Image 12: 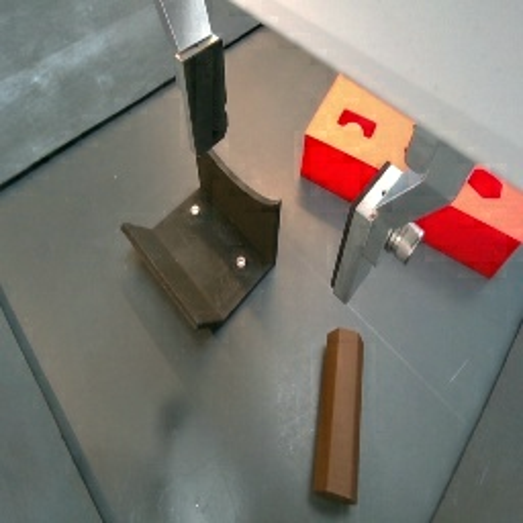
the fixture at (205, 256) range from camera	33.9 cm
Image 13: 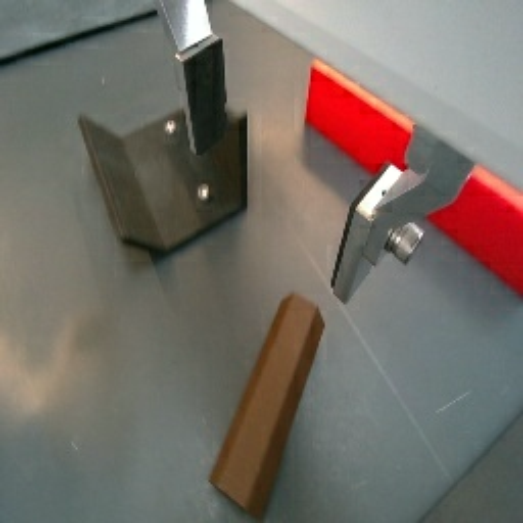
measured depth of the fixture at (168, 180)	28.8 cm
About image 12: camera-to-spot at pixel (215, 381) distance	28.8 cm
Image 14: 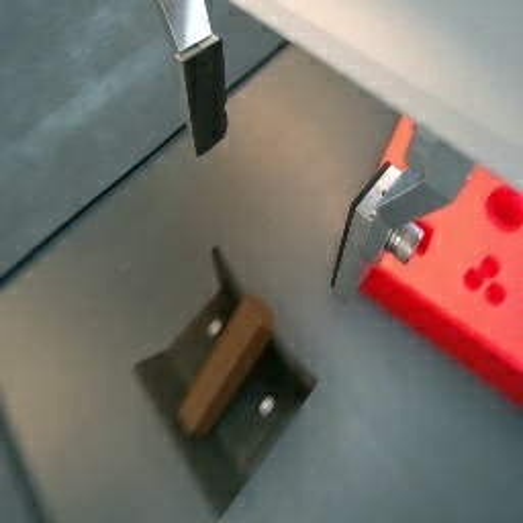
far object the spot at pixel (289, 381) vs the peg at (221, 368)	The spot at pixel (289, 381)
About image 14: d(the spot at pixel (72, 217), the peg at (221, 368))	24.1 cm
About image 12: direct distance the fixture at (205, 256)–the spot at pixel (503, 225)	29.7 cm
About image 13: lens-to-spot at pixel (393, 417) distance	20.9 cm
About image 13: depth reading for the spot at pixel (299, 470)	19.5 cm
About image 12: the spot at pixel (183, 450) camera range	26.3 cm
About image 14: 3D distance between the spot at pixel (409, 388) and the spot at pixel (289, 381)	12.0 cm
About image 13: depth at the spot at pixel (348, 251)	12.0 cm
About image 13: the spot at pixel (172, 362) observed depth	22.3 cm
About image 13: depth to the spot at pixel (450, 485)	19.3 cm
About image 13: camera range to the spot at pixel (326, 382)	21.8 cm
